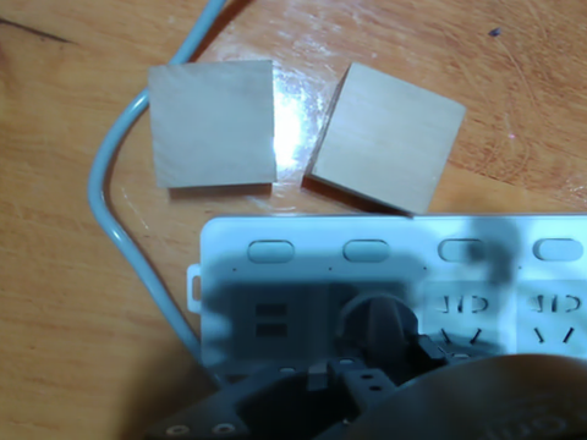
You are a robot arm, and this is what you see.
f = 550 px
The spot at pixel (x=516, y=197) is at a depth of 27.7 centimeters.
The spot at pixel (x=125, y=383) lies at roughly 26.9 centimeters from the camera.
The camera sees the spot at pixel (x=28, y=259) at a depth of 26.4 centimeters.
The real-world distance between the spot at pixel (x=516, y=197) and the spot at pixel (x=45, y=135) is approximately 23.0 centimeters.
